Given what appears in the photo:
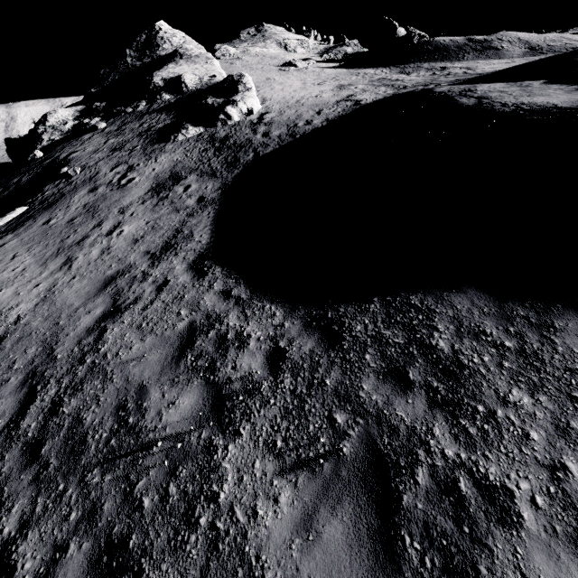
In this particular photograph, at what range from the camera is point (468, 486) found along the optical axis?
311 centimetres

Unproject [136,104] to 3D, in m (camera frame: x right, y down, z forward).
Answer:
(-15.06, -18.27, 28.59)

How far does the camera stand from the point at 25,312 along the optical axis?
7871 millimetres

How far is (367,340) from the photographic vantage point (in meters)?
4.77

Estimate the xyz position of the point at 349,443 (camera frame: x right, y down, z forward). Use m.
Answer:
(0.76, 1.97, 3.67)

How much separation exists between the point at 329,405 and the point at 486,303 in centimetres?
303

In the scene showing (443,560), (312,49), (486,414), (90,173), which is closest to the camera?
(443,560)

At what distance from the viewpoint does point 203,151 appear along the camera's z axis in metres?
17.2

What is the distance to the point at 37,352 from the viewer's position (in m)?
6.45

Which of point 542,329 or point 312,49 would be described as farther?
point 312,49

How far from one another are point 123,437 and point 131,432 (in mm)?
132

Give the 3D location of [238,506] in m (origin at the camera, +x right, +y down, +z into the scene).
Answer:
(-0.60, 2.59, 3.44)

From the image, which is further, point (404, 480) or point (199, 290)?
point (199, 290)

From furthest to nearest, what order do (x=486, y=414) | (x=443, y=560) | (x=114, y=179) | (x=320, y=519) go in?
(x=114, y=179) → (x=486, y=414) → (x=320, y=519) → (x=443, y=560)

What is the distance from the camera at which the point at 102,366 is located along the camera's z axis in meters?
5.67

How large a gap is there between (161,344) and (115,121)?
99.4 ft

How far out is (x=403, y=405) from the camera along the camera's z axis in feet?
12.6

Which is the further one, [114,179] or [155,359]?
[114,179]

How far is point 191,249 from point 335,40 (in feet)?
226

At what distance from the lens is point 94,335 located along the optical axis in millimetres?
6402

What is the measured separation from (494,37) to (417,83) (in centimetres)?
1904

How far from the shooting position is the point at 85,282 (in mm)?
8406

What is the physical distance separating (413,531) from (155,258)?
850 centimetres
